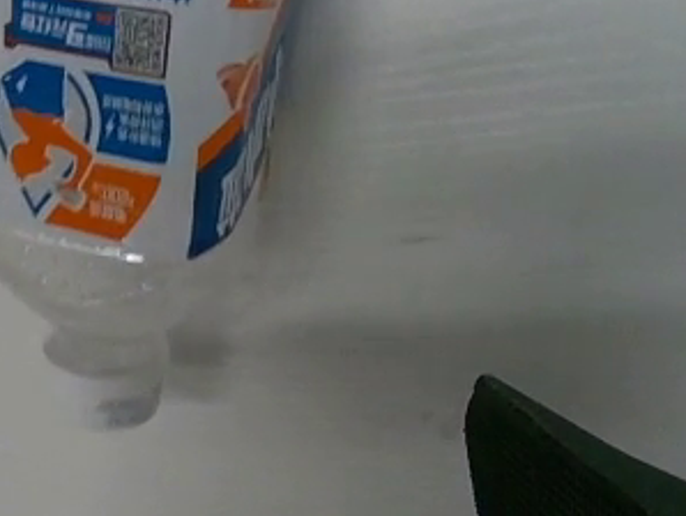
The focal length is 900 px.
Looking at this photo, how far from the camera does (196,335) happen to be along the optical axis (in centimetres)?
25.6

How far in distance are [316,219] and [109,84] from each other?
3.19 inches

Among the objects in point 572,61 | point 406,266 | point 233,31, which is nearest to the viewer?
point 233,31

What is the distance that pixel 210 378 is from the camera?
26.0cm

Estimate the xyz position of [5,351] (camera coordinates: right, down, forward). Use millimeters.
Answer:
(-105, 29, 270)

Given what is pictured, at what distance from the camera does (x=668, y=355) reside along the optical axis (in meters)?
0.23

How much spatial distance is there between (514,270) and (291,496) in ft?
0.32

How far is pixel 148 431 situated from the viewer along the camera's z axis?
0.27 meters

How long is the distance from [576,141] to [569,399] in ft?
0.23

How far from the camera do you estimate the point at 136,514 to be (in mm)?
283

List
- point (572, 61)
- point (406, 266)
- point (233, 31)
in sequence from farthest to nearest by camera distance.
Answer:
point (406, 266)
point (572, 61)
point (233, 31)

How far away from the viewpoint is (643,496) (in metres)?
0.10

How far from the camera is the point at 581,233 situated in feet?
0.75

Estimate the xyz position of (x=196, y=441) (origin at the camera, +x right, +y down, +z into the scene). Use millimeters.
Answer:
(-45, 56, 269)

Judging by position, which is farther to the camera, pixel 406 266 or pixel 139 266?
pixel 406 266

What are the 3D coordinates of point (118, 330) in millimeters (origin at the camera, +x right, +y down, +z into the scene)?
(-53, 17, 207)

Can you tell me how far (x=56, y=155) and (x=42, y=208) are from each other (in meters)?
0.01

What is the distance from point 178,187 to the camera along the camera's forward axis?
0.584 ft

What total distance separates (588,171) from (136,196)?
109 millimetres

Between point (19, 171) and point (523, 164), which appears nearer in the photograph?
point (19, 171)

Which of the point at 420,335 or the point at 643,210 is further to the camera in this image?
the point at 420,335

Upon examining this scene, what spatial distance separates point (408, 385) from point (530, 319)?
38mm

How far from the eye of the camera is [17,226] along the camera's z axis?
0.602 feet
